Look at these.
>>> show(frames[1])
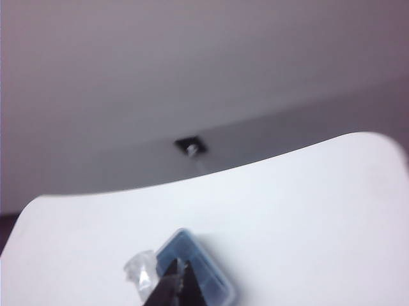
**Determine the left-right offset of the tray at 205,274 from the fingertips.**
0.002 m right

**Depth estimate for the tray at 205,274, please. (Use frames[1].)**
0.338 m

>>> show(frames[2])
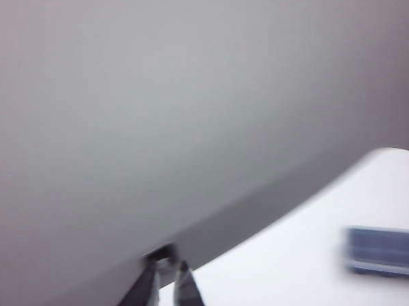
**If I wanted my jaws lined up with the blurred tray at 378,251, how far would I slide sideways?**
0.252 m right

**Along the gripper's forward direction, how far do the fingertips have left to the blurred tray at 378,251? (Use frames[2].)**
0.234 m

